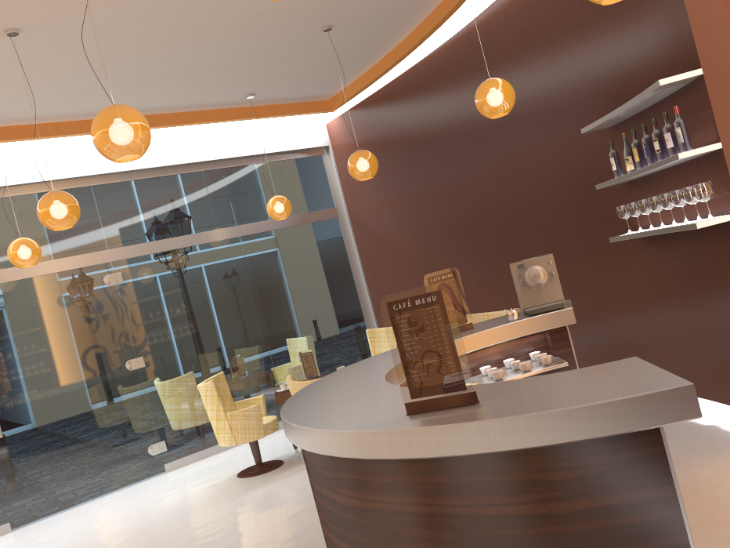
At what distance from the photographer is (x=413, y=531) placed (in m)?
2.30

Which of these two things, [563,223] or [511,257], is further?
[511,257]

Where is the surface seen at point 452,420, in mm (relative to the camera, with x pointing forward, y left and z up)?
(2134, -268, -450)

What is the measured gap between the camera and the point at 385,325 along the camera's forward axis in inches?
94.0

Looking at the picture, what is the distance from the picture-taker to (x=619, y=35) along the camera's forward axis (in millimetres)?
5027

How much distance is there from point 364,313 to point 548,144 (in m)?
4.14

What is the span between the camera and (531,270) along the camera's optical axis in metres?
4.34

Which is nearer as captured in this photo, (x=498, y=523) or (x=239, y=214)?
(x=498, y=523)

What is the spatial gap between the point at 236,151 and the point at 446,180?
110 inches

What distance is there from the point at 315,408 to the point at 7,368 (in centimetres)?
548

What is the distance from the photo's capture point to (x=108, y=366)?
304 inches

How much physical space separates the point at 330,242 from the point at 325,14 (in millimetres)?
3771

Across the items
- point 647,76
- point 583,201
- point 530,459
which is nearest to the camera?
point 530,459

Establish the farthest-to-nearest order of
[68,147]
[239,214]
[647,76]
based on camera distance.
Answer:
[239,214] > [68,147] > [647,76]

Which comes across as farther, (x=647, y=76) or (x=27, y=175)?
(x=27, y=175)

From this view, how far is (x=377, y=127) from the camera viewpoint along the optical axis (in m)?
8.81

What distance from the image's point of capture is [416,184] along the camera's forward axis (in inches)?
331

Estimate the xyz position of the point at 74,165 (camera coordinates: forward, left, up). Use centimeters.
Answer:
(776, 327, 122)

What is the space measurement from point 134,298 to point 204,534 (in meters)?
3.52

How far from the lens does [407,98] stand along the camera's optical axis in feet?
26.9

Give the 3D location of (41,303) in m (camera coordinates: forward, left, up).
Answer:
(7.44, 3.50, -0.32)

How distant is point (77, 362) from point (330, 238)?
3664mm

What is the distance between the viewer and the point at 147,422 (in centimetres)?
787
